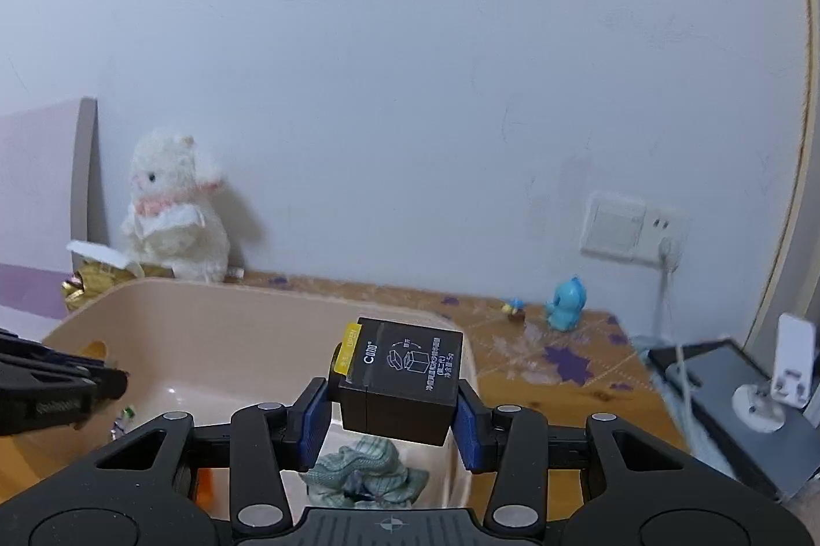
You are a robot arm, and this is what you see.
The width across the small black box works out to 4 centimeters.
In the real scene, the beige plastic bin located at (209,324) and the crumpled pale green-and-blue packet located at (368,469) are separated by 19 centimeters, point to point.
Comparing the small black box and the crumpled pale green-and-blue packet, the smaller distance from the camera belongs to the small black box.
